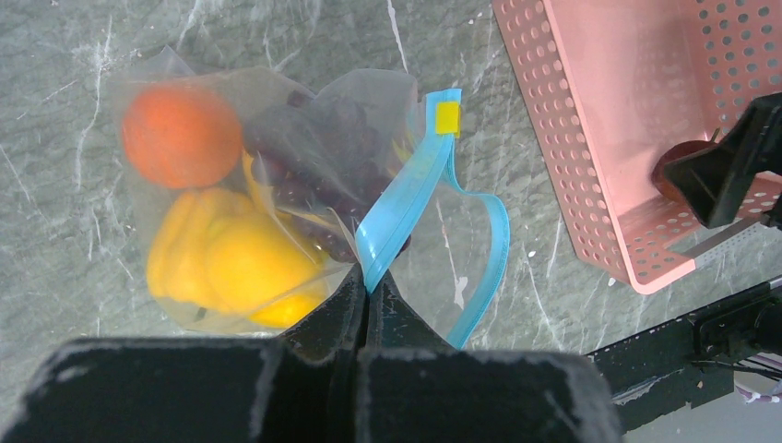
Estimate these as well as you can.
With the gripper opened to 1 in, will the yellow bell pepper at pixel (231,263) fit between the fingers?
no
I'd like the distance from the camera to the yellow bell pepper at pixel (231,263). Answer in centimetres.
23.3 cm
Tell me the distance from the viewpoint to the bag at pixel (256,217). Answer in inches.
9.6 in
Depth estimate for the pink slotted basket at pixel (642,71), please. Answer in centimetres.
39.5 cm
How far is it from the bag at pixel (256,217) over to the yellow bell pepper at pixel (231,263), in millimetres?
31 mm
